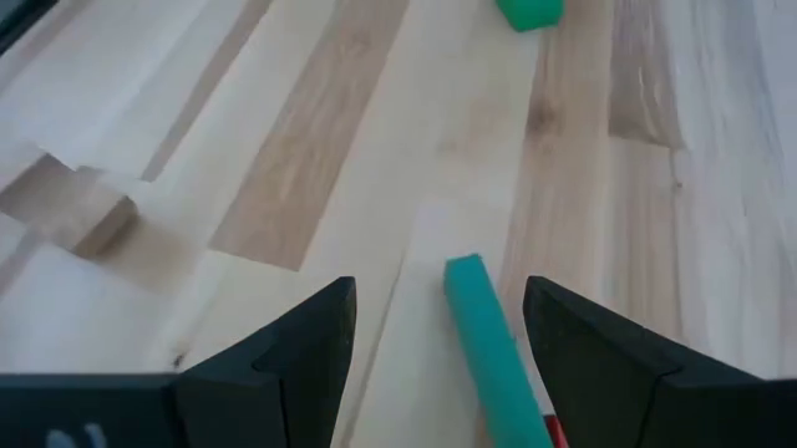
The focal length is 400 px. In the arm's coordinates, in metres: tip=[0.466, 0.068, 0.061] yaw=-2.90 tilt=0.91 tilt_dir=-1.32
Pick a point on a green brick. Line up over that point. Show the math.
Green brick: at (477, 336)
Where the gripper would land: (430, 351)
Error right in the image: about 0.016 m
Error up in the image: about 0.000 m
Image right, in the arm's axes = (cos(yaw), sin(yaw)) = (cos(-2.90), sin(-2.90)) = (-0.971, -0.239)
Image up, in the arm's axes = (-sin(yaw), cos(yaw)) = (0.239, -0.971)
Move = error right * image right + error up * image up = 0.016 * (-0.971, -0.239) + 0.000 * (0.239, -0.971) = (-0.016, -0.004) m
Goal = tip + move = (0.466, 0.068) + (-0.016, -0.004) = (0.450, 0.064) m
Length of the move = sqrt((-0.016)^2 + (-0.004)^2) = 0.016 m
Already lined up (within 0.02 m)? 0.016 < 0.02, so yes
